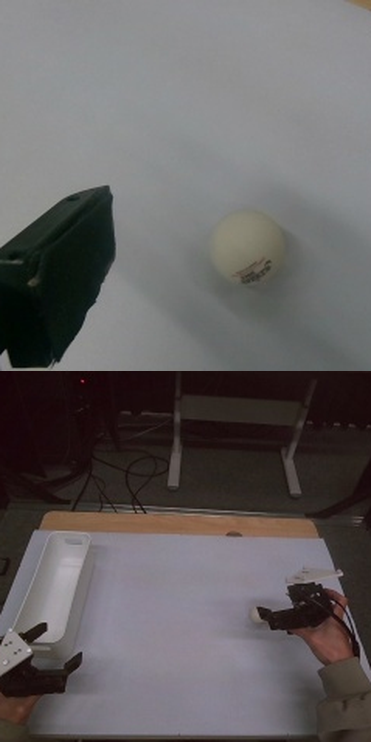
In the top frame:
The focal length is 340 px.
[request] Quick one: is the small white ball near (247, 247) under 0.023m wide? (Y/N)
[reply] N
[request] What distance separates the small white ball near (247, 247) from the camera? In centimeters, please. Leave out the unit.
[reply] 16.5
